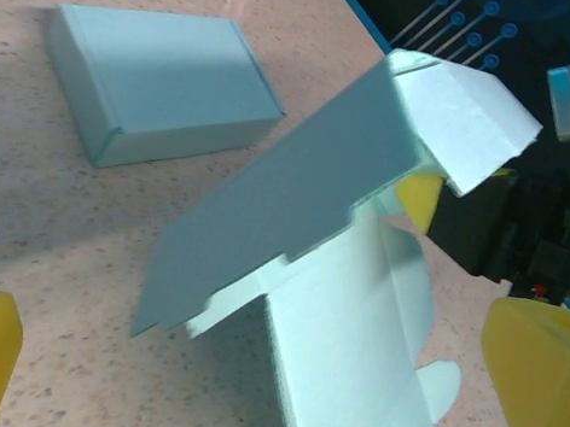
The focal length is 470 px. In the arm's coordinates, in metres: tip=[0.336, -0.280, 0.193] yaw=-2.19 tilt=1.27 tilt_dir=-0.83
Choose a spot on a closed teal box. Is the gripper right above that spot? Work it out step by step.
Closed teal box: pixel (160, 87)
Where the gripper would land: below the picture
Offset right in the picture ≈ 0.012 m
Offset up in the picture ≈ 0.202 m
Picture right, in the arm's axes = (cos(yaw), sin(yaw)) = (cos(-2.19), sin(-2.19)) = (-0.580, -0.814)
Picture up, in the arm's axes = (-sin(yaw), cos(yaw)) = (0.814, -0.580)
Move = offset right × picture right + offset up × picture up = 0.012 × (-0.580, -0.814) + 0.202 × (0.814, -0.580) = (0.157, -0.127) m
New position = tip + move = (0.336, -0.280) + (0.157, -0.127) = (0.493, -0.407) m
Length of the move = √(0.157² + (-0.127)²) = 0.202 m
Lined up (within 0.02 m)? 0.202 ≥ 0.02, so no
